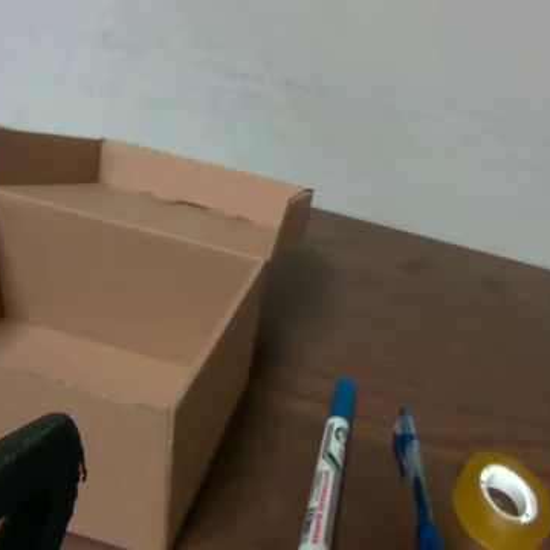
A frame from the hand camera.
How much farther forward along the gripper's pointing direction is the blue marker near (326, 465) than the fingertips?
~0.141 metres
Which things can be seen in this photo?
There is an open cardboard box, a marker, a blue pen, a roll of tape and part of a black gripper.
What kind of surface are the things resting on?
A dark brown tabletop
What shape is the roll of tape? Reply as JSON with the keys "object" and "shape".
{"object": "roll of tape", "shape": "ring"}
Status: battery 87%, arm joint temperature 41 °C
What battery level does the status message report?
87%
